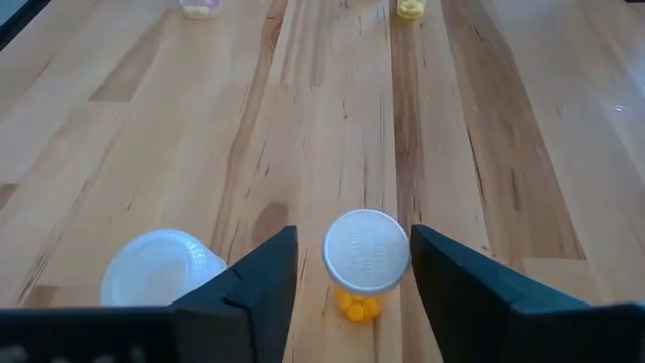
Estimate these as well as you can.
1. What distance lies between the upright orange medicine bottle and the tips of the gripper? (in millimetres) A rough figure will do. Spell it out.
Fifteen millimetres.
